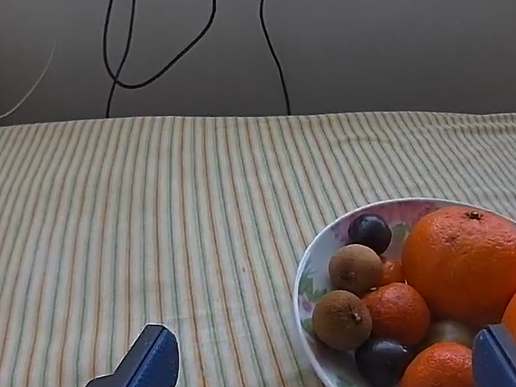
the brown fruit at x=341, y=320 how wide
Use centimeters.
Close to 2.6 centimeters.
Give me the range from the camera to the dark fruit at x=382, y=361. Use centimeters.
I'd estimate 18.9 centimeters.
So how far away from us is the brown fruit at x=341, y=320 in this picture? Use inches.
Estimated at 7.6 inches.
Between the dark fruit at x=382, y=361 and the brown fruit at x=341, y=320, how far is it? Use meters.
It comes to 0.025 meters.
